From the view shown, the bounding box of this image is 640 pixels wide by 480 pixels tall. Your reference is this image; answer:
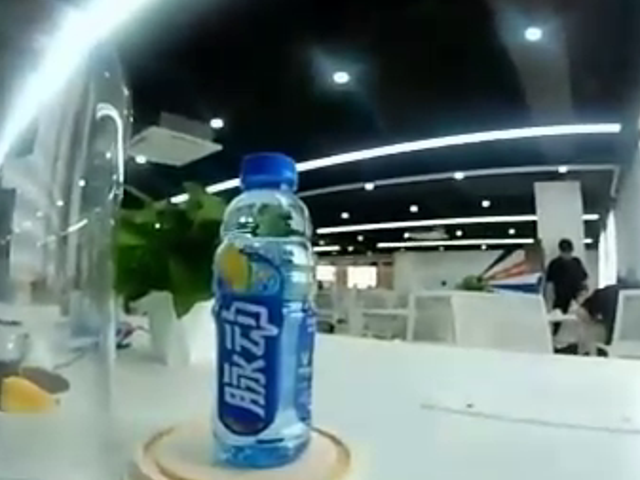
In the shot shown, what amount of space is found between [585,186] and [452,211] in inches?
74.49

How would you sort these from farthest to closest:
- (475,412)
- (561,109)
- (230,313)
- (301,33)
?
(561,109) → (301,33) → (475,412) → (230,313)

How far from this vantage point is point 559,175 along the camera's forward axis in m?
4.42

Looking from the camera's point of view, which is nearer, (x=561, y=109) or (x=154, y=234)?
(x=154, y=234)

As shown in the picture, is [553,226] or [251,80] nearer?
[251,80]

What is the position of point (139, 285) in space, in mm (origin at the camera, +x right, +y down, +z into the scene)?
(-291, 69, 602)

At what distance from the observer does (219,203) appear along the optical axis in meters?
0.65

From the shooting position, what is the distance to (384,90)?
3.30 metres

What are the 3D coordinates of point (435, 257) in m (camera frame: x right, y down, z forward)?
(1.464, 0.186, 4.936)

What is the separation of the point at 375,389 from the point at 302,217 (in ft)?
1.16

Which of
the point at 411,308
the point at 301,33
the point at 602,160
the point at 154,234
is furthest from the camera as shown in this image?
the point at 602,160

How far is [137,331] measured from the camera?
2.681 ft

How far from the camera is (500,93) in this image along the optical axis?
3133mm

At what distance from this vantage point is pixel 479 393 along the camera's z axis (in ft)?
1.63

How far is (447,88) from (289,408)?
3.47 meters

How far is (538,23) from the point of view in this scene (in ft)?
7.43

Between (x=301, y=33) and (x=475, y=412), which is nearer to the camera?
(x=475, y=412)

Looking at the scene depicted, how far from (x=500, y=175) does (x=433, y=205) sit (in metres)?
1.00

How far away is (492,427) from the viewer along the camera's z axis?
13.96 inches

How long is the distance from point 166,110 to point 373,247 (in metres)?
2.94

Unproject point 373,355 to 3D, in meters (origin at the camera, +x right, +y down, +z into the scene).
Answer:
(0.122, 0.255, 0.867)

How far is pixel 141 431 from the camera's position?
0.31m

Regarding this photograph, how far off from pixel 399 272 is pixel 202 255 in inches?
176.78
